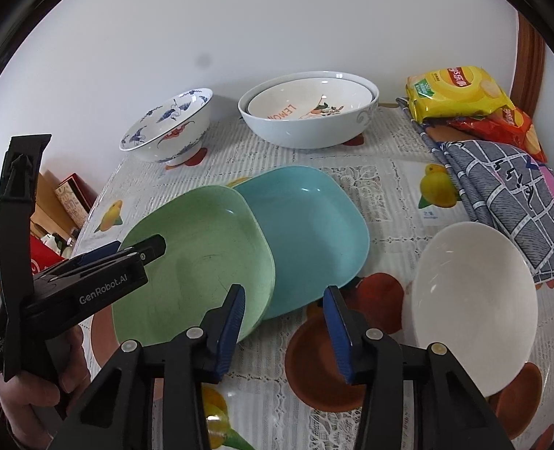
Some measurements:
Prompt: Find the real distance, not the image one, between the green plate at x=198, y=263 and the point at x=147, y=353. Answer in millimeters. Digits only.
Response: 119

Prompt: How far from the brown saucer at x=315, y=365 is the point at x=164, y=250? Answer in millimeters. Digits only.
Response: 150

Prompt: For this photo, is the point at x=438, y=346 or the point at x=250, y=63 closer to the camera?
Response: point at x=438, y=346

